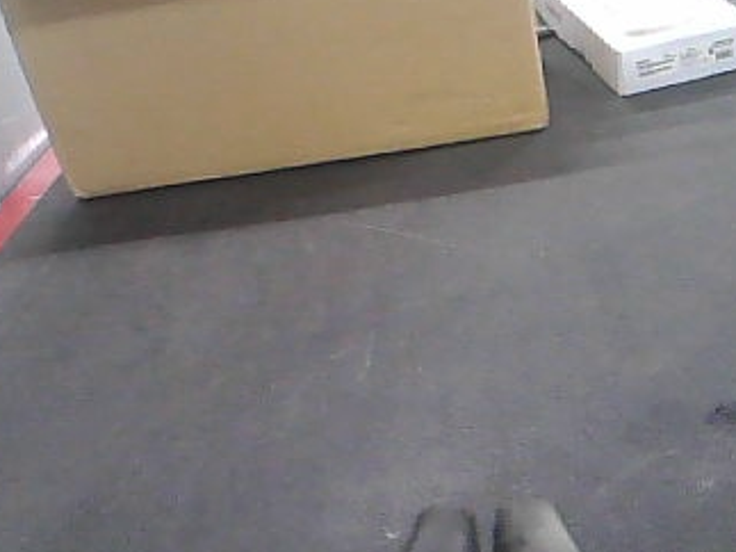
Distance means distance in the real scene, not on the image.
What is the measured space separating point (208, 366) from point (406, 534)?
9.97 inches

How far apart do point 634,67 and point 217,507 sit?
63.4 cm

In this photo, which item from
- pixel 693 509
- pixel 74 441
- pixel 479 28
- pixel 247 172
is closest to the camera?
pixel 693 509

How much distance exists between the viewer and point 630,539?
1.664ft

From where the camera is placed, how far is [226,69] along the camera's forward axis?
3.327 feet

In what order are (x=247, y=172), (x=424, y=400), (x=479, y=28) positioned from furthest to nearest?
(x=247, y=172) → (x=479, y=28) → (x=424, y=400)

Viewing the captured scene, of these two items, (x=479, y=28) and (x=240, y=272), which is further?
(x=479, y=28)

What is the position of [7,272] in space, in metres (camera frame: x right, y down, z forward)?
(-0.297, -0.002, 0.981)

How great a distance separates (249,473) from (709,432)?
0.250 m

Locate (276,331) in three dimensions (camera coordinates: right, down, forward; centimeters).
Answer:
(-6.2, 3.8, 77.7)

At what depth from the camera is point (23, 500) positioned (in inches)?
25.84

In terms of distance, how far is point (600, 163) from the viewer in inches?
36.33

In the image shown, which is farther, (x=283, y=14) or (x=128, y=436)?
(x=283, y=14)

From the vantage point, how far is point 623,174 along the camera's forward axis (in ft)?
2.913

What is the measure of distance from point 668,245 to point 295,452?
0.304 metres

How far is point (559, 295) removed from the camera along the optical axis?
733 mm

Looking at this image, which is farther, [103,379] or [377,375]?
[103,379]

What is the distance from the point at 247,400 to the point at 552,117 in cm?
47.9

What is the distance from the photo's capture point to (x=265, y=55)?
100.5 centimetres

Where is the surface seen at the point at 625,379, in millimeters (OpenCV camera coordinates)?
(145, 59, 627)

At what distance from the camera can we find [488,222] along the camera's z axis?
0.861 metres

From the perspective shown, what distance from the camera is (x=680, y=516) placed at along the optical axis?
1.685ft

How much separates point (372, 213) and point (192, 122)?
21.3 cm
